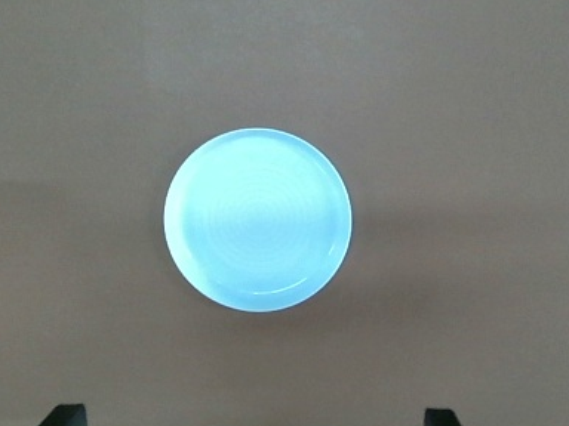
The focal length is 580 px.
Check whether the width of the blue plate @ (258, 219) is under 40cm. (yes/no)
yes

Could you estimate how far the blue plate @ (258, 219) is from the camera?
Maybe 58.1cm.

